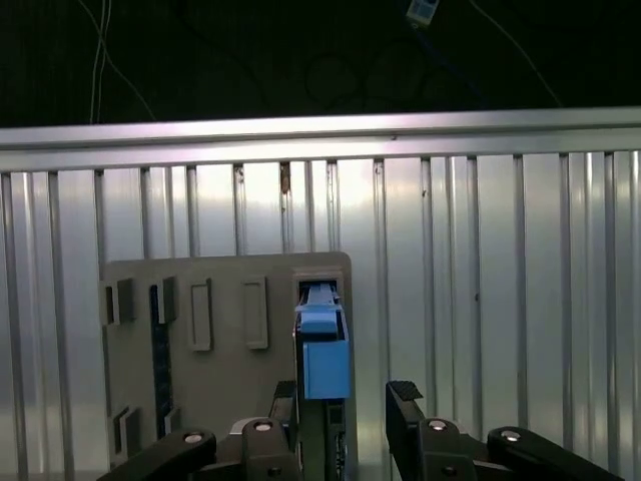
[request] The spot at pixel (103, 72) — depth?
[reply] 111.0 cm
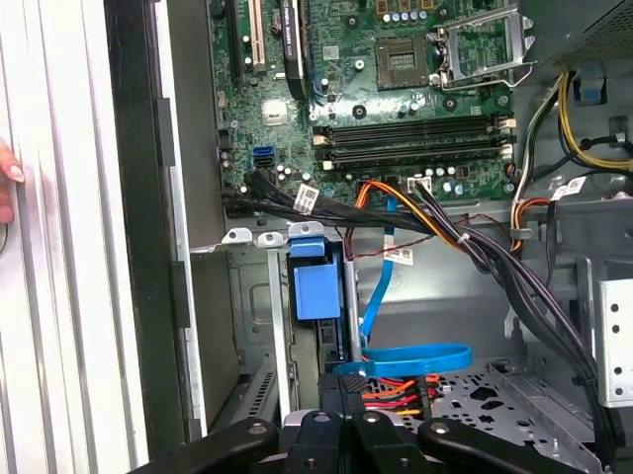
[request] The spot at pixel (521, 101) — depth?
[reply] 32.9 cm
